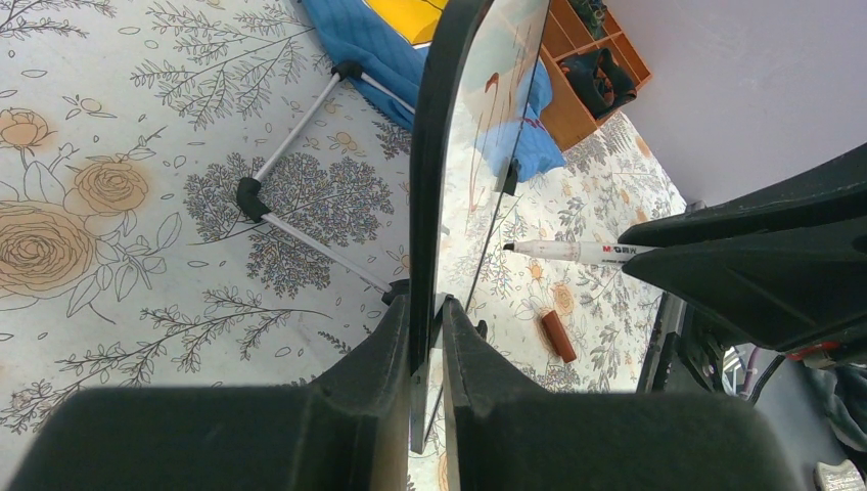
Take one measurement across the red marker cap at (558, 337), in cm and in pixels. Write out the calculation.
Real size ≈ 4.1 cm
Endpoints: (547, 314), (570, 361)
Apparent size = √((570 − 547)² + (361 − 314)²) = 52 px
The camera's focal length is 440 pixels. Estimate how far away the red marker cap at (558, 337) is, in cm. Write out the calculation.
Distance from the camera = focal length × real size / apparent size = 440 × 4.1 / 52 = 34.7 cm
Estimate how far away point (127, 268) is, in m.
0.193
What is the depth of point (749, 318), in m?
0.195
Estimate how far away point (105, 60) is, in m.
0.223
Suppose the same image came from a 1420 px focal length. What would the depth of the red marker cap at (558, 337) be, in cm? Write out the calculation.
Distance from the camera = focal length × real size / apparent size = 1420 × 4.1 / 52 = 112.0 cm
